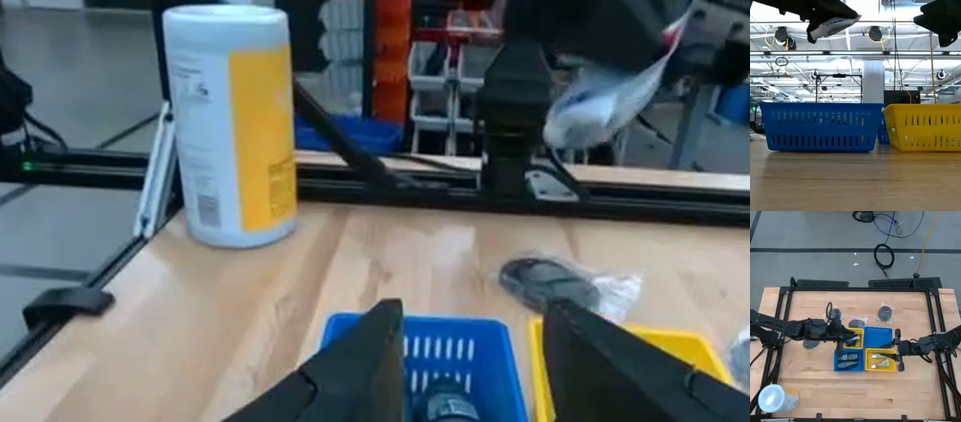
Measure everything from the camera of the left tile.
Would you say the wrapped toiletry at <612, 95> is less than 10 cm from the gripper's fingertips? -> no
